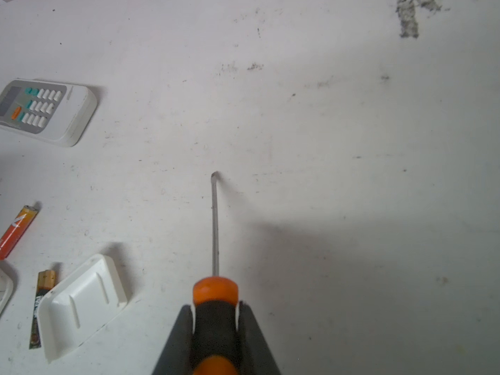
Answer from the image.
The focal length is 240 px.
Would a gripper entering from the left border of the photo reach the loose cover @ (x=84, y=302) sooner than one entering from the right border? yes
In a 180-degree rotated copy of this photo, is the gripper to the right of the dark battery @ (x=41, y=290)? no
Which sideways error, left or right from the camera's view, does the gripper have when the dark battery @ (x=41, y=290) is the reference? right
